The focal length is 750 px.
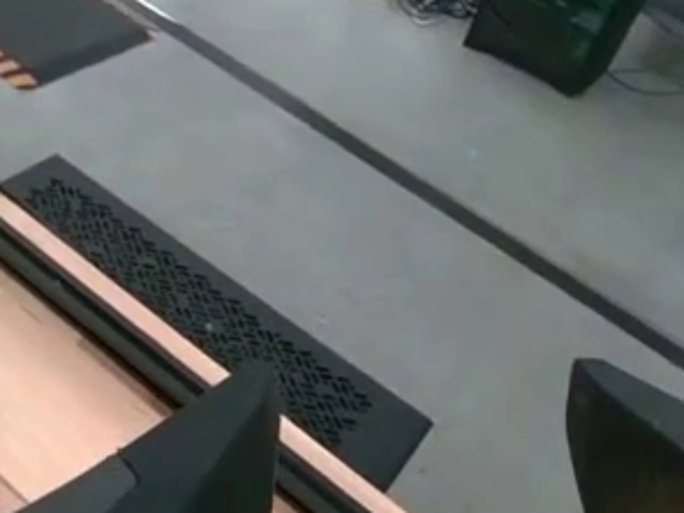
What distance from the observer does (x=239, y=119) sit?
2055 millimetres

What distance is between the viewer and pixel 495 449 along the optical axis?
1497 millimetres

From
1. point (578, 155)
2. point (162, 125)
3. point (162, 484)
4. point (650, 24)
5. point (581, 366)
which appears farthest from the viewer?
point (650, 24)

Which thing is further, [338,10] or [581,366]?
[338,10]

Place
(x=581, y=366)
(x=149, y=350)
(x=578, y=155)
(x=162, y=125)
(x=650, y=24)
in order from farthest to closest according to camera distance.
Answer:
(x=650, y=24) > (x=578, y=155) > (x=162, y=125) > (x=149, y=350) > (x=581, y=366)

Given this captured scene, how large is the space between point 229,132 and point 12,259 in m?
1.526

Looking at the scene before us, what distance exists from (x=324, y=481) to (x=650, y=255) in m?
1.845

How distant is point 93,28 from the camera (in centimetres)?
218.0

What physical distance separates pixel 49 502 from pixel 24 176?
0.967 m

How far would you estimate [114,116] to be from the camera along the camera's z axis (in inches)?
75.97

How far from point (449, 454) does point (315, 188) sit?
77.8 cm

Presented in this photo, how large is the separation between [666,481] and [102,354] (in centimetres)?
45.4

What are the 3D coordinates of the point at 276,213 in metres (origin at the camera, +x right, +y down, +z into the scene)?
(-0.157, -0.103, 1.824)

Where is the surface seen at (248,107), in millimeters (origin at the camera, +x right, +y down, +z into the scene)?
(-258, -413, 2098)

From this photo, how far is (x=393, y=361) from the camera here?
1595 mm

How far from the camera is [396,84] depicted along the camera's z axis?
238.6 cm

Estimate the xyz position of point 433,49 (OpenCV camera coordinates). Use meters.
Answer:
(0.317, -0.715, 2.602)

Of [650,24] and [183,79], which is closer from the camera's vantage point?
[183,79]

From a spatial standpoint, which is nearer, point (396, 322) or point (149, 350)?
point (149, 350)

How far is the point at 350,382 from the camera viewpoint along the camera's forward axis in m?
0.854

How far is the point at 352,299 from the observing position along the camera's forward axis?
5.542 ft

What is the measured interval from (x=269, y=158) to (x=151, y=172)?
1.019ft

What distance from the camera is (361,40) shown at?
2.525 metres
